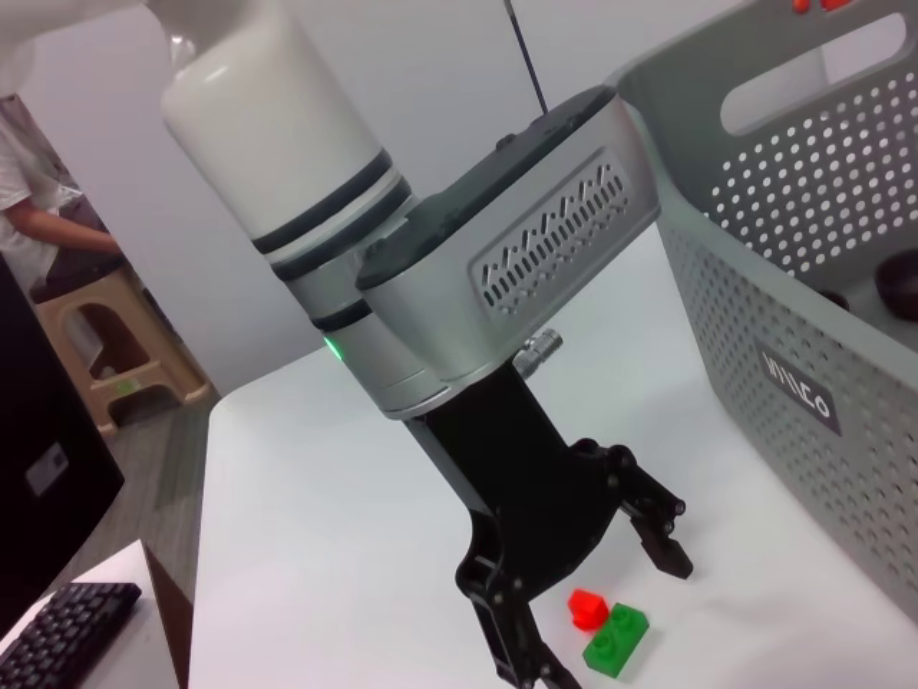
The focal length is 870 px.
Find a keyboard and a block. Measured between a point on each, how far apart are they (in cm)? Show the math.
Keyboard: at (65, 630), depth ≈ 88.4 cm
Block: at (587, 609), depth ≈ 41.0 cm
Offset in the image plane ≈ 48.9 cm
Depth offset = 88.4 - 41.0 = 47.4 cm
Straight-line distance = sqrt(offset in the image plane^2 + depth offset^2) = sqrt(48.9^2 + 47.4^2) = 68.1 cm
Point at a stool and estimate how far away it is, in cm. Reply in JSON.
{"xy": [122, 365], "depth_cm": 264.5}
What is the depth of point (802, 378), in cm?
33.2
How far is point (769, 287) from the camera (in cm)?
30.7
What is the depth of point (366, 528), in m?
0.543
